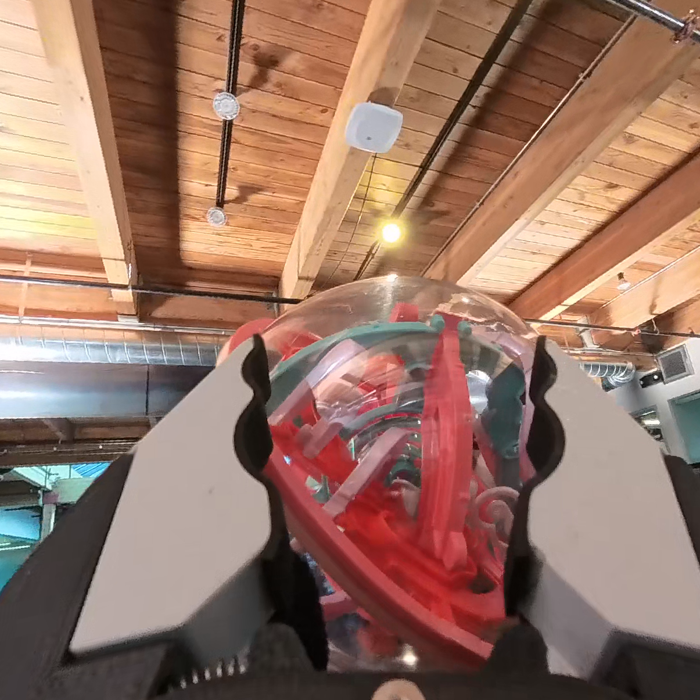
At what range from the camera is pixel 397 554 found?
4.79 inches

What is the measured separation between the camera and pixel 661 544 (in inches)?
2.51

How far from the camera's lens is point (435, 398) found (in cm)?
14.4

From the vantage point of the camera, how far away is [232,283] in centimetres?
433.7

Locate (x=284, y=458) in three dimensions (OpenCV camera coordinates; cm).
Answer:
(-1.7, 3.0, 12.7)

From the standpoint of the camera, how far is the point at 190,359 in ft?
12.42

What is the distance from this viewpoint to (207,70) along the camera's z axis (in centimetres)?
252.8

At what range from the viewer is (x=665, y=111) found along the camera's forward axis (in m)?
2.82

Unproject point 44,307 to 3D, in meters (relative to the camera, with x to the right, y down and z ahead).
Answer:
(-2.315, -0.290, 3.958)

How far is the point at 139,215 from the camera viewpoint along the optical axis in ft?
11.38

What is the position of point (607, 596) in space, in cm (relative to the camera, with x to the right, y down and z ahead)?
(3.5, 3.4, 5.8)

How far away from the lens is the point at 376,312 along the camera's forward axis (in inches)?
6.81

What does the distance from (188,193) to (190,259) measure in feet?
2.52
